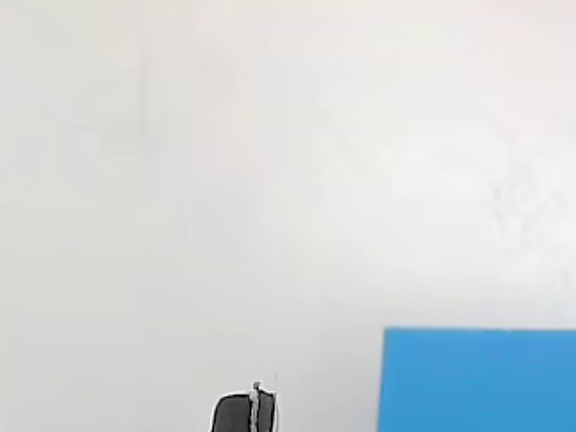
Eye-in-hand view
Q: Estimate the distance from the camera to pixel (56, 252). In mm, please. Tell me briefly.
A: Along the camera's viewing axis, pixel (56, 252) is 239 millimeters out.
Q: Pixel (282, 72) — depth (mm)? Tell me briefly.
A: Along the camera's viewing axis, pixel (282, 72) is 242 millimeters out.
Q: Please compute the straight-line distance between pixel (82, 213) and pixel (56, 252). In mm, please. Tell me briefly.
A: Pixel (82, 213) and pixel (56, 252) are 9 millimeters apart.
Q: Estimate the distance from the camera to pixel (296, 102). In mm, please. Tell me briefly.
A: The picture puts pixel (296, 102) at a depth of 238 millimeters.
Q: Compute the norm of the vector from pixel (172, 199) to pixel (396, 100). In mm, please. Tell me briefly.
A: Straight-line distance, pixel (172, 199) to pixel (396, 100): 47 millimeters.
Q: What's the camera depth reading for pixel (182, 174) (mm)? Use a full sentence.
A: From where the picture was taken, pixel (182, 174) is about 238 millimeters away.
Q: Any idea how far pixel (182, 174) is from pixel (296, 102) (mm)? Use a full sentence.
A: The vector from pixel (182, 174) to pixel (296, 102) has a length of 26 millimeters.
